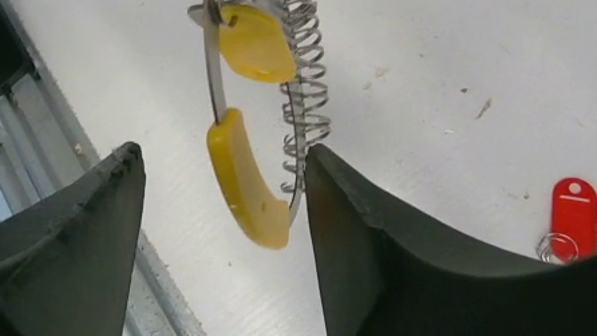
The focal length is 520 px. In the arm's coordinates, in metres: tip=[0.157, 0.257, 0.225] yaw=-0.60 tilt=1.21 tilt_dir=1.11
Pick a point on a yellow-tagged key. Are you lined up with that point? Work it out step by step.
Yellow-tagged key: at (253, 44)
Going straight down, the gripper lands at: (224, 155)
Offset right in the image ~ 0.015 m
Offset up in the image ~ 0.025 m
Image right, in the arm's axes = (cos(yaw), sin(yaw)) = (cos(-0.60), sin(-0.60)) = (0.825, -0.565)
Image up, in the arm's axes = (-sin(yaw), cos(yaw)) = (0.565, 0.825)
Move = offset right * image right + offset up * image up = 0.015 * (0.825, -0.565) + 0.025 * (0.565, 0.825) = (0.026, 0.012) m
New position = tip + move = (0.157, 0.257) + (0.026, 0.012) = (0.183, 0.269) m
Distance to move = sqrt(0.026**2 + 0.012**2) = 0.029 m
Lined up (within 0.02 m)? 0.029 >= 0.02, so no
